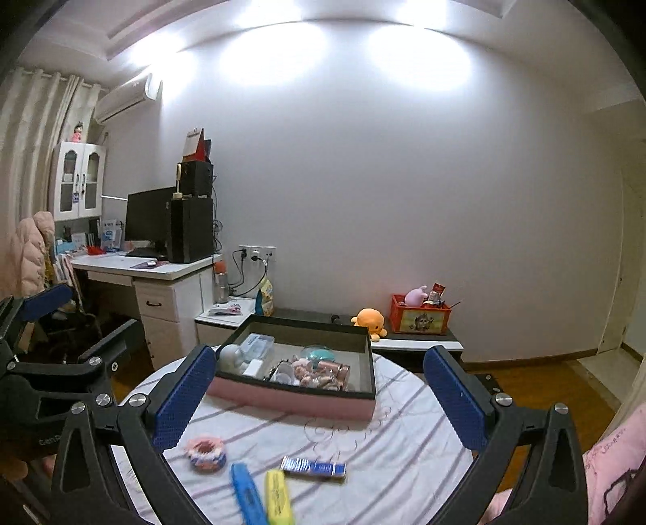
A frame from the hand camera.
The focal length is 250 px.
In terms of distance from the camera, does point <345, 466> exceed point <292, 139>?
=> no
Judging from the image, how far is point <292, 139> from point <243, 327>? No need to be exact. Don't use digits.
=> one thousand two hundred thirty-nine millimetres
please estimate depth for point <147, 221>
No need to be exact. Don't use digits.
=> one thousand three hundred ninety-two millimetres
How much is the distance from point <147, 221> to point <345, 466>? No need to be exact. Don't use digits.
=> one thousand seven hundred seventy-nine millimetres
